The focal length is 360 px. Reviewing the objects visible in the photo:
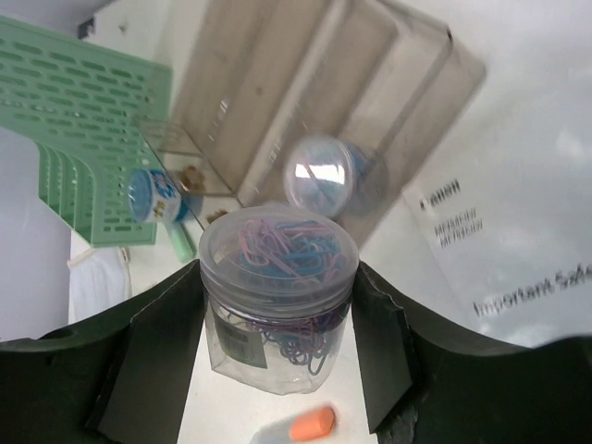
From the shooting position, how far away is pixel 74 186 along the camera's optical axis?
1.950 ft

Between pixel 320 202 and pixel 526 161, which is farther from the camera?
pixel 320 202

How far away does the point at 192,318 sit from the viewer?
0.394ft

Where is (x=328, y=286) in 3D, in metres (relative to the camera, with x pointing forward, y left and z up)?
(0.112, -0.010, -0.018)

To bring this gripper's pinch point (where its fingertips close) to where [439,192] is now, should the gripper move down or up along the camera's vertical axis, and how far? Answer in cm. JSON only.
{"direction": "up", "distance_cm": 4.0}

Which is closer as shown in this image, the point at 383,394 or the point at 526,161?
the point at 383,394

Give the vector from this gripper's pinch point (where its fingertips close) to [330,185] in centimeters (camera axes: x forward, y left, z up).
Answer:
(10.8, -3.1, 4.6)

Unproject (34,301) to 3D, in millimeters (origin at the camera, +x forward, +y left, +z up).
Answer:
(848, 620, -174)

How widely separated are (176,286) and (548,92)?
0.23 meters

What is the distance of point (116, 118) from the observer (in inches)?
18.36

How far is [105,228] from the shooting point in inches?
19.44

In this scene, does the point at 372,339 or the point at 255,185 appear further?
the point at 255,185

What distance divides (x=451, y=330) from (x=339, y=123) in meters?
0.26

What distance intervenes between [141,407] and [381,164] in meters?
0.24

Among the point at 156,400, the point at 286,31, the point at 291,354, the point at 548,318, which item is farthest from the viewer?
the point at 286,31

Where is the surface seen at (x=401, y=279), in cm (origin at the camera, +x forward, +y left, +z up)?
(27.5, -8.0, -4.0)

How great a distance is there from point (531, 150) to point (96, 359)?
9.32 inches

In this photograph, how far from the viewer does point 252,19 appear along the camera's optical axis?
38.4 centimetres

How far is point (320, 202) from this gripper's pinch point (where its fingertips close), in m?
0.12

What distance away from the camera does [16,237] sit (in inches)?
31.36

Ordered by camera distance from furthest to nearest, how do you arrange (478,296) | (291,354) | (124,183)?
(124,183) → (478,296) → (291,354)

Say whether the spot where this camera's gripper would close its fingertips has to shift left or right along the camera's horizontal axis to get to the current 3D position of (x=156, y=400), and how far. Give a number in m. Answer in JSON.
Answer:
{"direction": "left", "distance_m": 0.029}

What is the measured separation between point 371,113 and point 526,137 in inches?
4.56

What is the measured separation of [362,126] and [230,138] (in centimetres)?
17.7

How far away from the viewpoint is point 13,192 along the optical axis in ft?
2.55

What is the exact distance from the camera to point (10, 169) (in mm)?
766

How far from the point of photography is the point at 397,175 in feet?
0.90
